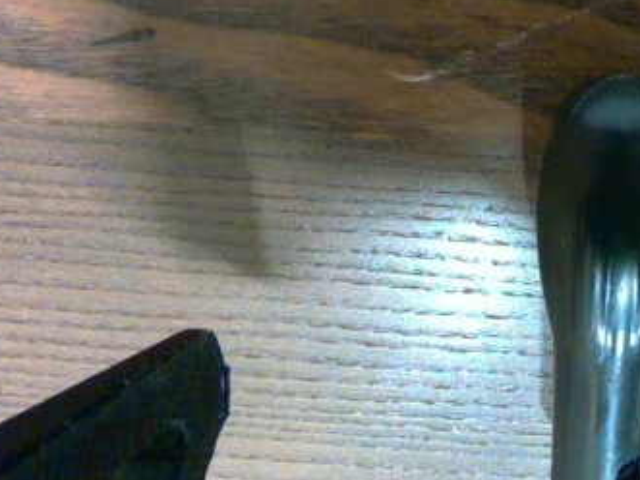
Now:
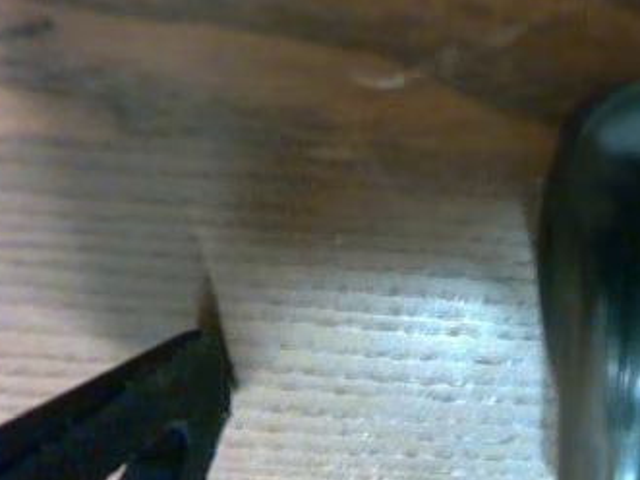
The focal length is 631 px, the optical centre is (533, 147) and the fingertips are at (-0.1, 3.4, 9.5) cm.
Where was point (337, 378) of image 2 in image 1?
[368, 332]
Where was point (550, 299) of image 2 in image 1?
[547, 261]
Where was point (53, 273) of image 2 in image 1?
[136, 239]
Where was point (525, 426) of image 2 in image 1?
[527, 375]
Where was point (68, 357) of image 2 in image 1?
[142, 313]
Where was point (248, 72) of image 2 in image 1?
[306, 70]
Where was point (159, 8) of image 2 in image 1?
[239, 19]
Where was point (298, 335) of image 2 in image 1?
[336, 293]
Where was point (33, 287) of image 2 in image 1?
[119, 251]
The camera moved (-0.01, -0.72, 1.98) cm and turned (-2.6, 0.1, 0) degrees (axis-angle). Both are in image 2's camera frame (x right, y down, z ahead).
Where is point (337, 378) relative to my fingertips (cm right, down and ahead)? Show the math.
Match in image 1: (368, 332)
Lens distortion: small
Corrected for the turn = (368, 332) rotated by (2.6, -0.1, 0) degrees = (369, 301)
Shift in y = 301 - 378 = -77 px
Pixels from centre = 301 - 147 = 154 px
Depth = (focal length · move down - pixels from centre · move ahead) / shift = (631 · (-0.72) - 154 · 1.98) / (-77) = (-454.32 - 304.92) / (-77) = -759.24 / (-77) = 9.9 cm
Right of the camera = (x - centre x) · depth / focal length = (337 - 533) · 9.9 / 631 = -3.1 cm
Down from the camera = (y - centre y) · depth / focal length = (378 - 147) · 9.9 / 631 = 3.6 cm
Offset = (right, down, depth) - fingertips = (-3.1, 3.6, 9.9) - (-0.1, 3.4, 9.5) = (-3.0, 0.2, 0.4) cm
If I closed now, would that point be between the fingertips? maybe
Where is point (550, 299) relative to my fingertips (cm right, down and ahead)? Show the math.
Match in image 1: (547, 261)
Lens distortion: small
Corrected for the turn = (547, 261) rotated by (2.6, -0.1, 0) degrees = (546, 232)
Shift in y = 232 - 299 = -67 px
Pixels from centre = 232 - 147 = 85 px
Depth = (focal length · move down - pixels from centre · move ahead) / shift = (631 · (-0.72) - 85 · 1.98) / (-67) = (-454.32 - 168.3) / (-67) = -622.62 / (-67) = 9.3 cm
Right of the camera = (x - centre x) · depth / focal length = (550 - 533) · 9.3 / 631 = 0.3 cm
Down from the camera = (y - centre y) · depth / focal length = (299 - 147) · 9.3 / 631 = 2.2 cm
Offset = (right, down, depth) - fingertips = (0.3, 2.2, 9.3) - (-0.1, 3.4, 9.5) = (0.4, -1.2, -0.2) cm
If I closed now, would that point be between the fingertips? maybe
